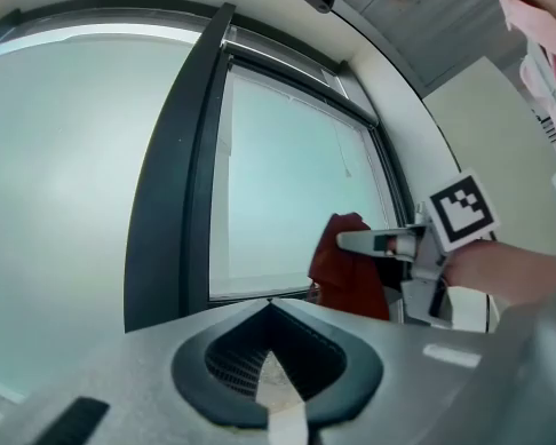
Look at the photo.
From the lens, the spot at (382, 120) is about eighty-seven centimetres away.
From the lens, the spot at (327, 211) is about fifty-seven centimetres away.
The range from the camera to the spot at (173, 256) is twenty-one centimetres.
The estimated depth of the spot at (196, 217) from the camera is twenty-seven centimetres.
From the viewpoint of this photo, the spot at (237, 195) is forty-two centimetres away.
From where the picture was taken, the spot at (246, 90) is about fifty-nine centimetres away.
